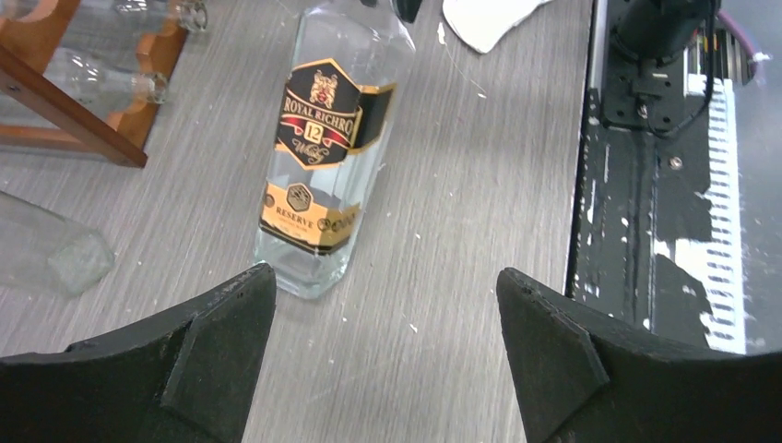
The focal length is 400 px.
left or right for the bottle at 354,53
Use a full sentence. To grasp the bottle at 354,53, the jaws have to slide left.
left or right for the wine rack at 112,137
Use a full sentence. To grasp the wine rack at 112,137, the jaws have to slide left.
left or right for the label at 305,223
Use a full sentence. To grasp the label at 305,223, the jaws have to slide left.
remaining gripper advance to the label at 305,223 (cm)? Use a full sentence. The axial distance from the jaws to the label at 305,223 is 9.7 cm.
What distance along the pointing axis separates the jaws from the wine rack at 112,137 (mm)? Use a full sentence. The axial distance from the jaws to the wine rack at 112,137 is 209 mm.
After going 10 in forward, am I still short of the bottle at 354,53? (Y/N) N
